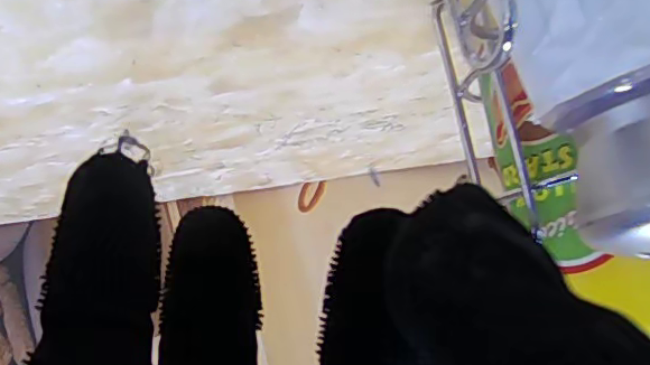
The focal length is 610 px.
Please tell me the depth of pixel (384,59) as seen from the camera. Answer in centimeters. roughly 26.9cm
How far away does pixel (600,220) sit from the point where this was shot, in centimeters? roughly 13.9cm
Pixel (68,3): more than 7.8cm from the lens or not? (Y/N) Y
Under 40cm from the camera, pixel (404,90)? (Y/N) Y
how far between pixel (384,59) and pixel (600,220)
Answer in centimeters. roughly 14.6cm
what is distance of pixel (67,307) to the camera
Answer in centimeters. roughly 8.5cm
